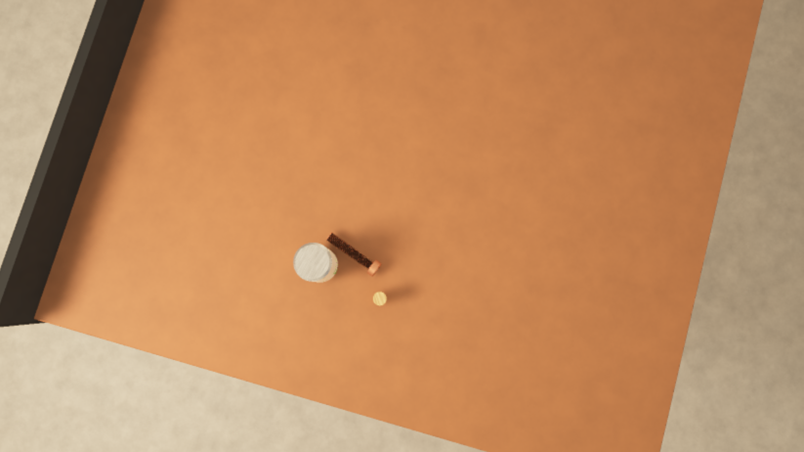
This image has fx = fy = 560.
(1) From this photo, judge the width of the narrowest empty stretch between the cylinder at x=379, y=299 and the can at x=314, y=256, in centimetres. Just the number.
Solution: 8.5
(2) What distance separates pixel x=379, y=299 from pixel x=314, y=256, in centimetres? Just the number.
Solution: 14.7
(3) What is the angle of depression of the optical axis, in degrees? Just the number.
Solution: 83
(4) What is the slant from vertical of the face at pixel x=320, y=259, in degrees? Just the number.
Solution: 90
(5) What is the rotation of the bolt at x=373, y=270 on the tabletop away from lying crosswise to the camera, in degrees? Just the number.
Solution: 35
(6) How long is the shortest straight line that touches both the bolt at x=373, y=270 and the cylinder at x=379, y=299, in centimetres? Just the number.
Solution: 3.1
